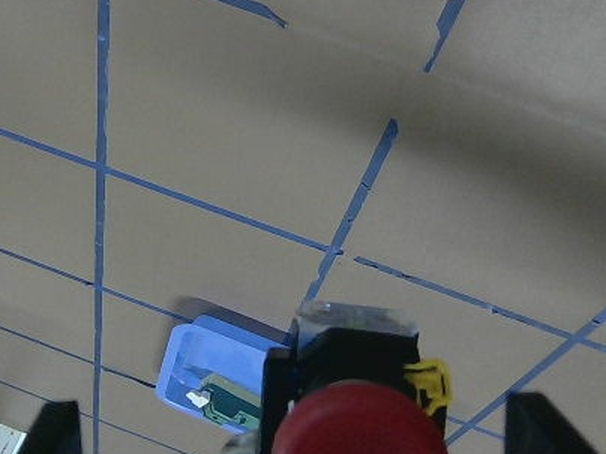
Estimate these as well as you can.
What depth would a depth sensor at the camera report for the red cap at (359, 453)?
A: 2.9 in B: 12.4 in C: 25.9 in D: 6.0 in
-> D: 6.0 in
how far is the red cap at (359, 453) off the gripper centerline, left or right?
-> 0.6 in right
